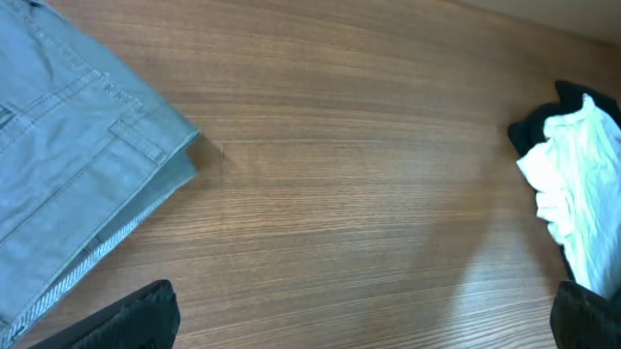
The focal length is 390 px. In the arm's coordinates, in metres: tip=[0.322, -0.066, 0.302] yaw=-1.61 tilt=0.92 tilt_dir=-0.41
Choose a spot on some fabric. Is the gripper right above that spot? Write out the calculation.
Fabric: pixel (89, 138)
Where the gripper would land: (216, 310)
Gap right in the image ≈ -0.119 m
Gap up in the image ≈ 0.120 m
Image right, in the arm's axes = (cos(yaw), sin(yaw)) = (cos(-1.61), sin(-1.61)) = (-0.039, -0.999)
Image up, in the arm's axes = (-sin(yaw), cos(yaw)) = (0.999, -0.039)
Move = gap right × image right + gap up × image up = -0.119 × (-0.039, -0.999) + 0.120 × (0.999, -0.039) = (0.125, 0.114) m
Goal = tip + move = (0.322, -0.066) + (0.125, 0.114) = (0.447, 0.048) m
Distance to move = √(0.125² + 0.114²) = 0.169 m
Lined up (within 0.02 m)? 0.169 ≥ 0.02, so no
